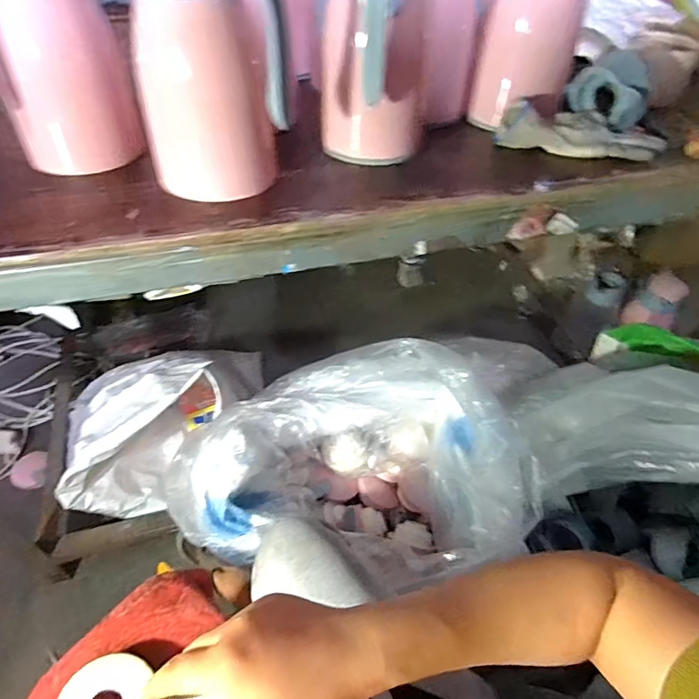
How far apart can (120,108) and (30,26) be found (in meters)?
0.123

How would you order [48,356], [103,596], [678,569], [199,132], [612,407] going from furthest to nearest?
1. [48,356]
2. [103,596]
3. [678,569]
4. [612,407]
5. [199,132]

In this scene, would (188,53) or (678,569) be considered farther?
(678,569)

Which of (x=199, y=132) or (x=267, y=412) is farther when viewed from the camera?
(x=267, y=412)

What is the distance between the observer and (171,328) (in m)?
1.359

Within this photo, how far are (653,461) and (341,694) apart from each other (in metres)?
0.483

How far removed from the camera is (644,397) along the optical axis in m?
0.616

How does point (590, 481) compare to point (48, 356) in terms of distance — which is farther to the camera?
point (48, 356)

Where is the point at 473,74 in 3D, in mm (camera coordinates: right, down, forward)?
(180, -394, 753)

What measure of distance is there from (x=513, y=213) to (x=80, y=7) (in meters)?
0.544

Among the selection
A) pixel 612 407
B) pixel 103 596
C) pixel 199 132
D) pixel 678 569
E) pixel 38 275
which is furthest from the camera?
pixel 103 596

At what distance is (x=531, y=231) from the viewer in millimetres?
652

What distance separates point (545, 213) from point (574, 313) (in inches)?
34.55

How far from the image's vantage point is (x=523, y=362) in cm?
97.6

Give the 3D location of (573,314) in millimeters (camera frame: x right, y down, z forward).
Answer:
(651, -93, 1424)

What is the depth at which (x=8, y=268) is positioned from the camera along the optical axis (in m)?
0.498

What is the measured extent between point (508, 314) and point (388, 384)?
2.824 ft

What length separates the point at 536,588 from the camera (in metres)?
0.305

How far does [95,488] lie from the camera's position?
92.1cm

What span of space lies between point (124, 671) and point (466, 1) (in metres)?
0.908

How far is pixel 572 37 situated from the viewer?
2.309 ft

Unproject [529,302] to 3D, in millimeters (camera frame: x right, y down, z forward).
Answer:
(582, -144, 1590)

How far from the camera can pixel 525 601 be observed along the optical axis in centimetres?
30.0
